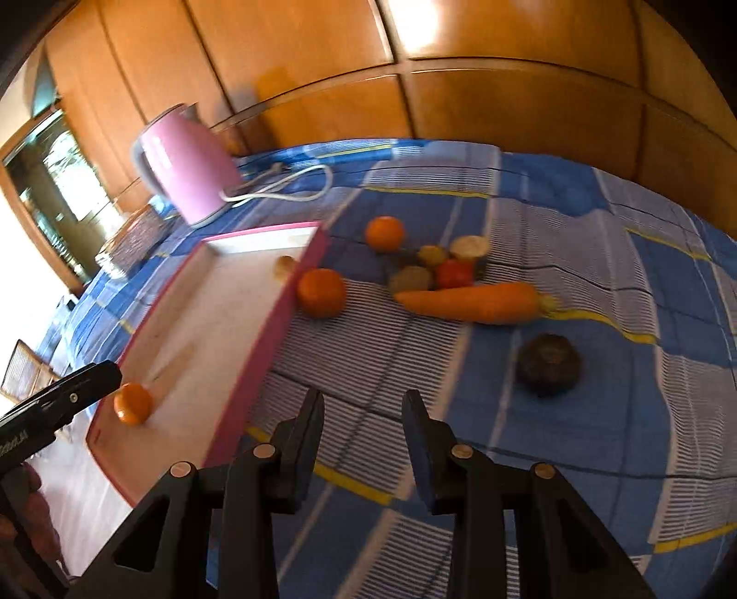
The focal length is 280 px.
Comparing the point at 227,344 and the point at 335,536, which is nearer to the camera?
the point at 335,536

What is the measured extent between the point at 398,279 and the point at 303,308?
0.077 meters

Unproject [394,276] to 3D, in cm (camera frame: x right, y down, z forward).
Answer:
(2.3, -3.3, 20.4)

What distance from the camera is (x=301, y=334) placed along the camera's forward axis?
0.222 meters

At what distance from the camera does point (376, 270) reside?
0.824 feet

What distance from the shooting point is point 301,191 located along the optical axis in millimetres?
402

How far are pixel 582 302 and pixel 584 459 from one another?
122mm

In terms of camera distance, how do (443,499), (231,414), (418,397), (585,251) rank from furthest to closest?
(585,251) > (231,414) > (418,397) > (443,499)

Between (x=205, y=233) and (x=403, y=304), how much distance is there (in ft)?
1.330

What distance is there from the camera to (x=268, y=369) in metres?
0.207

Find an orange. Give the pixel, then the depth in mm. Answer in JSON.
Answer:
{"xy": [132, 403], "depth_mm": 186}

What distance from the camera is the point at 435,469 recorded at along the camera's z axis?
0.071 metres

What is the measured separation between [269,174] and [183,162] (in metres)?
0.190

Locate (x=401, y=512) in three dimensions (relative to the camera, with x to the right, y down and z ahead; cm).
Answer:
(2.1, 10.2, 12.6)

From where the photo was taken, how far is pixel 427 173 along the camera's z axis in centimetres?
32.3

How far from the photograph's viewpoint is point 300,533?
0.128m

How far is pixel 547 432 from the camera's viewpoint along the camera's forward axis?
131 millimetres

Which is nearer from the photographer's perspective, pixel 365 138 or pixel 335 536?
pixel 335 536
